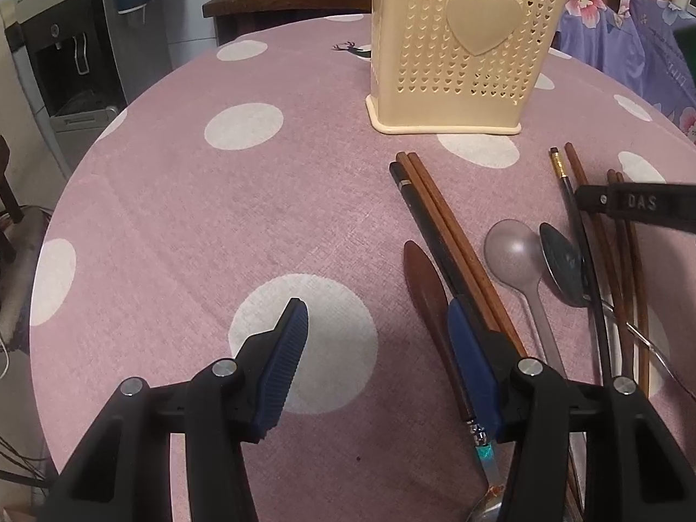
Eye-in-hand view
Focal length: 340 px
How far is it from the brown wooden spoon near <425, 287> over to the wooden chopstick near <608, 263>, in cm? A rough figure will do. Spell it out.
Thirteen centimetres.
